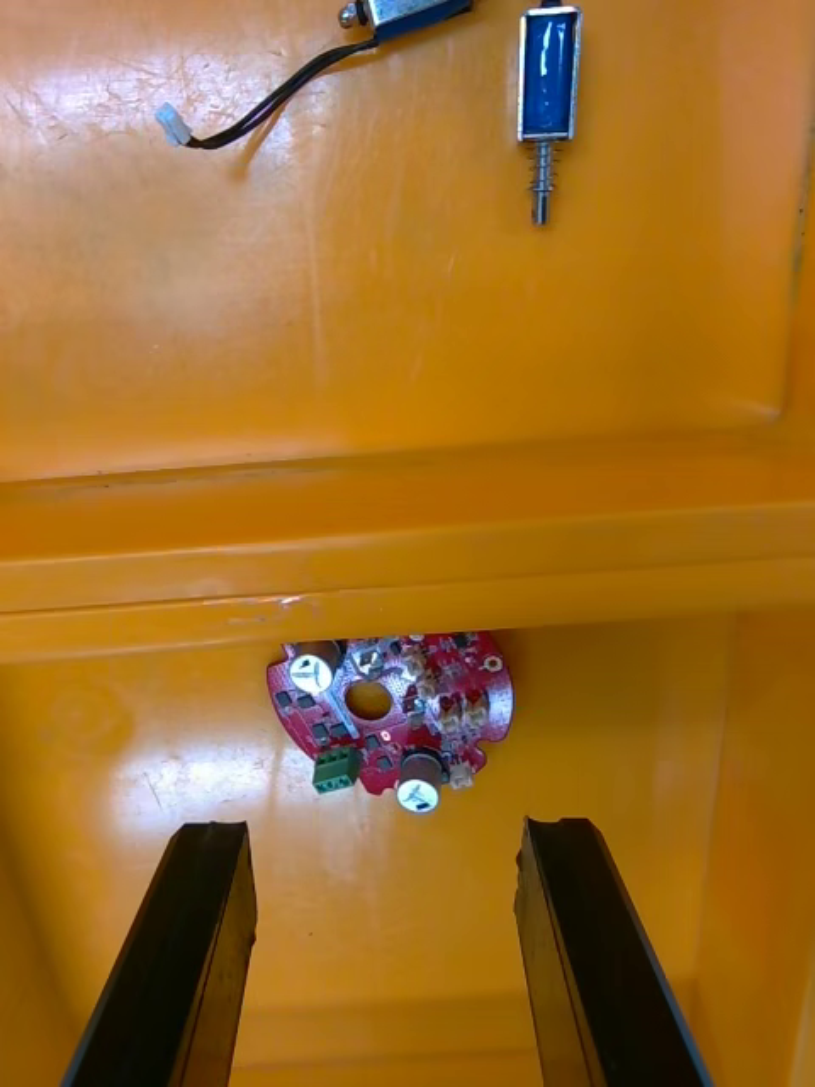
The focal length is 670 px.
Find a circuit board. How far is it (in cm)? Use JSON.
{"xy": [449, 700], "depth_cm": 24.0}
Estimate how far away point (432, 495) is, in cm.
19.1
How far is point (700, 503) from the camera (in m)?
0.170
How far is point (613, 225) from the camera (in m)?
0.204
